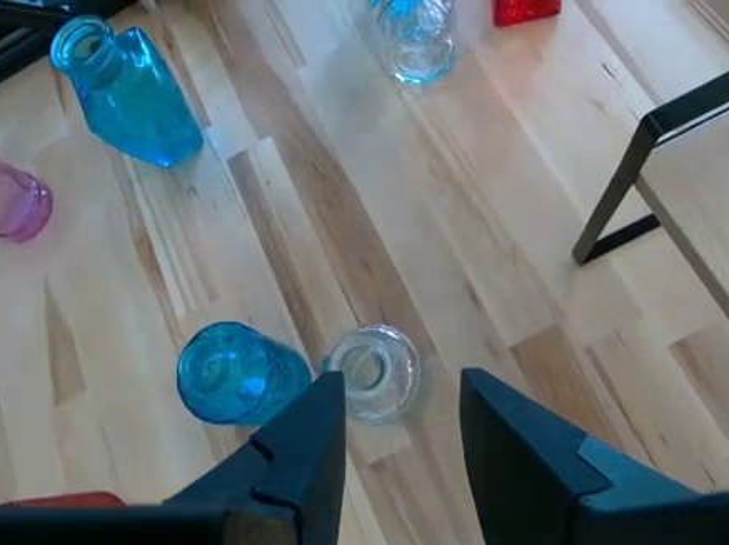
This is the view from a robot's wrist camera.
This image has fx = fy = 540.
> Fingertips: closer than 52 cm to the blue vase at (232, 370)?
Yes.
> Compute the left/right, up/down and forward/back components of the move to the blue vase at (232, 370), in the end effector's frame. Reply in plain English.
The fingertips will meet the blue vase at (232, 370) after a gripper-frame move of 81 mm left, 94 mm down and 185 mm forward.
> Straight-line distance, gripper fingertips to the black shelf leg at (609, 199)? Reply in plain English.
The gap between the jaw tips and the black shelf leg at (609, 199) is about 217 mm.
